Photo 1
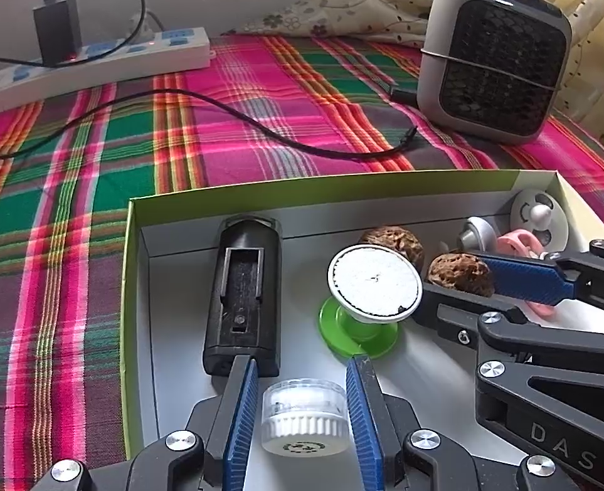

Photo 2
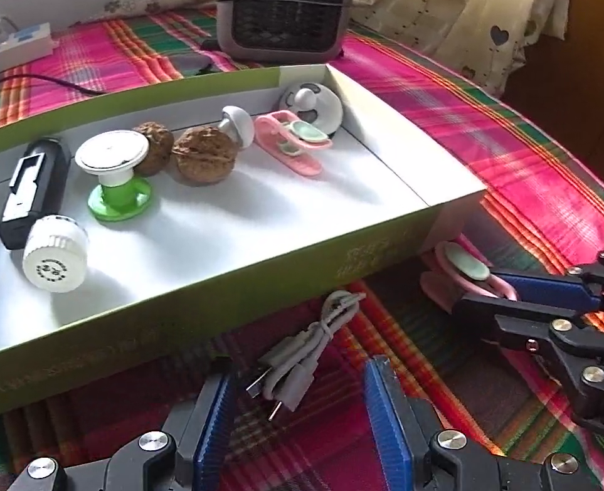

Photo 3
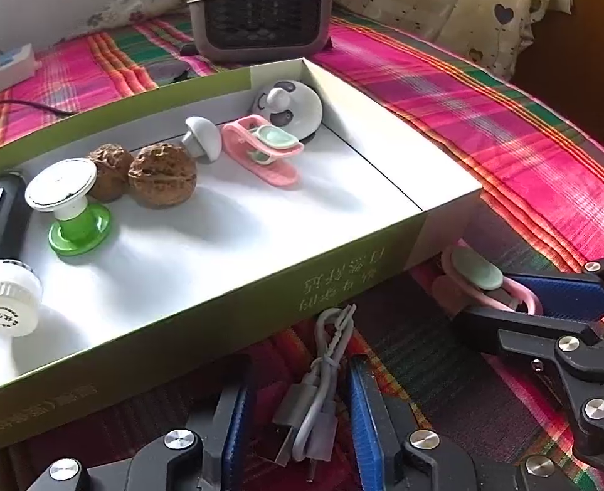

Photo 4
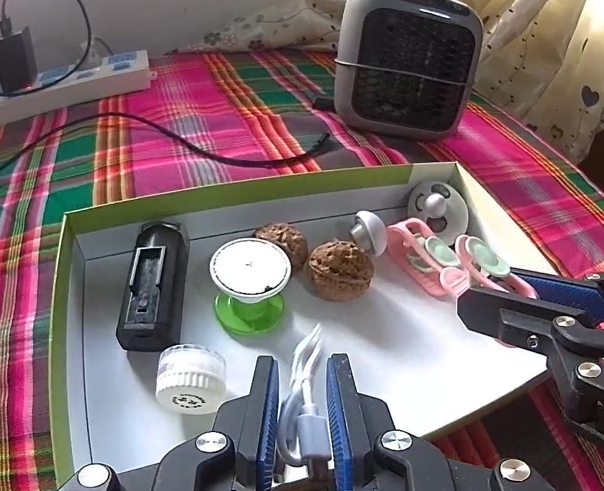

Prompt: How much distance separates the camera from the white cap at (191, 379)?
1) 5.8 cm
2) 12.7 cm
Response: 2) 12.7 cm

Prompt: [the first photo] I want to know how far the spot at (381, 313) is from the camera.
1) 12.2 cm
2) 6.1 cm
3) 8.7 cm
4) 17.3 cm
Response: 1) 12.2 cm

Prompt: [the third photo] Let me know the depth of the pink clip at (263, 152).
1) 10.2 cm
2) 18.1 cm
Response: 2) 18.1 cm

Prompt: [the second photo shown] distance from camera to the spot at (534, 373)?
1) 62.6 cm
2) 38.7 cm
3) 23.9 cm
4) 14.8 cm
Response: 4) 14.8 cm

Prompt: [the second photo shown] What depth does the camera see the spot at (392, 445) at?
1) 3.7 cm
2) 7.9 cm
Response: 2) 7.9 cm

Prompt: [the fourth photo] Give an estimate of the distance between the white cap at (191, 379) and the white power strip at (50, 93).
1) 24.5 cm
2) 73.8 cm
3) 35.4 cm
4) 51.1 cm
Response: 3) 35.4 cm

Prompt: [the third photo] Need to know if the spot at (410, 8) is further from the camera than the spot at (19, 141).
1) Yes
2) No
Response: 1) Yes

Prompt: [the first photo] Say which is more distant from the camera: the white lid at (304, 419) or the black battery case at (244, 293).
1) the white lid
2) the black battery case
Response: 2) the black battery case

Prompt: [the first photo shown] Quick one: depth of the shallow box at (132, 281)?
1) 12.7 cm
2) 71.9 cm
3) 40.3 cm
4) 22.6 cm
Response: 1) 12.7 cm

